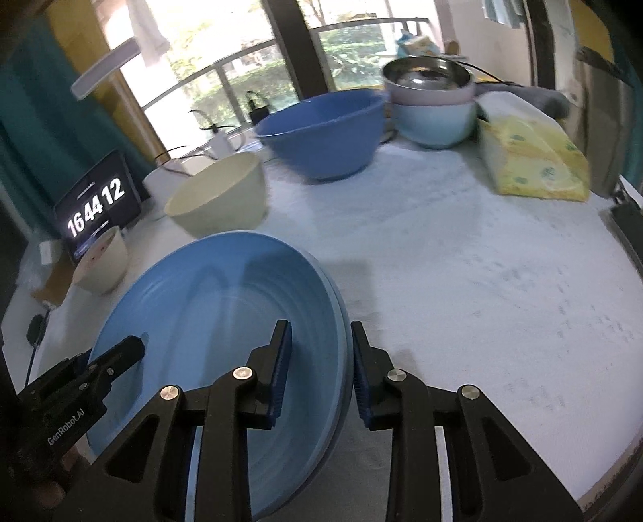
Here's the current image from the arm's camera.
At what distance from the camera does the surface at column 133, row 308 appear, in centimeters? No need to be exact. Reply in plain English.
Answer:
Relative to the camera, the surface at column 133, row 308 sits at a depth of 16cm.
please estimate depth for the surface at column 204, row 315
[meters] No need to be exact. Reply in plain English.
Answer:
The surface at column 204, row 315 has a depth from the camera of 0.16m.
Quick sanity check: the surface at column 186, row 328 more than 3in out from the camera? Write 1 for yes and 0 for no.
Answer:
1
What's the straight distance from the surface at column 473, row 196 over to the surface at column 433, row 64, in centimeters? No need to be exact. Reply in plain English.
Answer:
The straight-line distance between the surface at column 473, row 196 and the surface at column 433, row 64 is 20cm.
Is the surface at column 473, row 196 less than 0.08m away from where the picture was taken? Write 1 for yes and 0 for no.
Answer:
0
